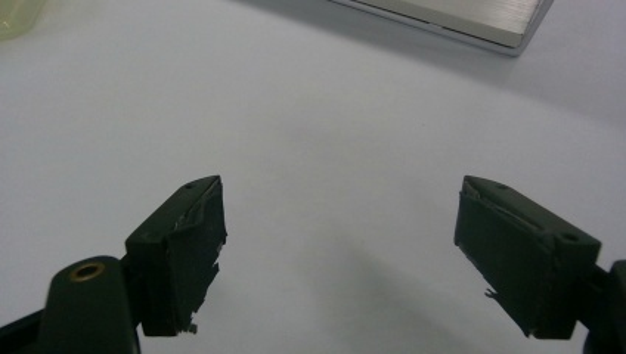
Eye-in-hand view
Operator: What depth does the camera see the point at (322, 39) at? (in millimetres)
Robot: The camera is 234 mm from the point at (322, 39).
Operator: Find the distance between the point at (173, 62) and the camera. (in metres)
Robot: Roughly 0.221 m.
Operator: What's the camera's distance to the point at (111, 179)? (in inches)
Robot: The depth is 6.5 in.
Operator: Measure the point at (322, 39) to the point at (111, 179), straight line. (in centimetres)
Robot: My estimate is 16.6 cm.
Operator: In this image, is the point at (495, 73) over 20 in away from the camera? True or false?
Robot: False
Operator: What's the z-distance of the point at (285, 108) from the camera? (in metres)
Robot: The camera is 0.195 m from the point at (285, 108).
